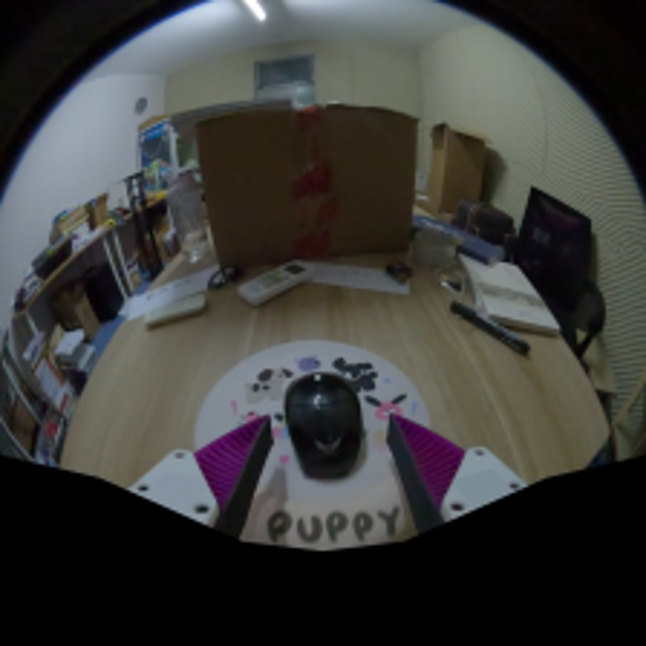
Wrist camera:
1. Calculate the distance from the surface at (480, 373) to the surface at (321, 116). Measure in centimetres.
47.8 centimetres.
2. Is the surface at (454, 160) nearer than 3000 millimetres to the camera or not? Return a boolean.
True
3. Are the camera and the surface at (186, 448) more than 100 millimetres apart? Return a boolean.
True
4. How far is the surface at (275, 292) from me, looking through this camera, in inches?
15.8 inches.
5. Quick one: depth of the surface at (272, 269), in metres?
0.488 metres.
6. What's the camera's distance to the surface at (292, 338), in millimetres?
328 millimetres.
